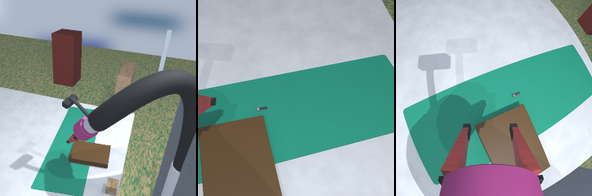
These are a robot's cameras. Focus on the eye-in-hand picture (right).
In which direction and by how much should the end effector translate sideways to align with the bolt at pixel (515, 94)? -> Something like 63 millimeters right.
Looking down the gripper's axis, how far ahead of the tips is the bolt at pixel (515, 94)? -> About 151 millimeters along the axis.
